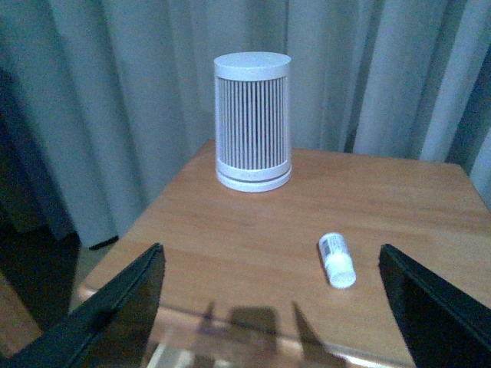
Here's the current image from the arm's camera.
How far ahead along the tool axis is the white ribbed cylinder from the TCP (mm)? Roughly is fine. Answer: 334 mm
